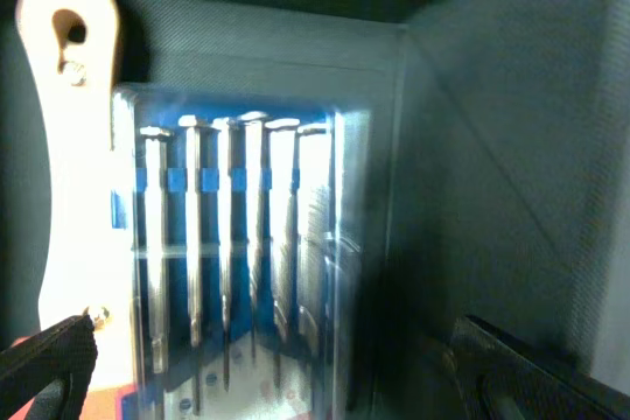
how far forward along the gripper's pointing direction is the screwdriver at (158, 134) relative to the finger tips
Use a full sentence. The forward offset of the screwdriver at (158, 134) from the gripper's fingertips along the tool axis is 4.3 cm.
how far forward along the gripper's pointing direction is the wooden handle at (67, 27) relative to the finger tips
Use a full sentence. The forward offset of the wooden handle at (67, 27) from the gripper's fingertips along the tool axis is 4.8 cm.
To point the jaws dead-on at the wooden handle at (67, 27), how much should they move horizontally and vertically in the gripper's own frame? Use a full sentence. The sideways and vertical offset from the gripper's axis to the wooden handle at (67, 27) is 5.9 cm left and 7.4 cm up.
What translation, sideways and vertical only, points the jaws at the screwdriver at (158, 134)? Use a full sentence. The sideways and vertical offset from the gripper's axis to the screwdriver at (158, 134) is 3.4 cm left and 4.3 cm up.
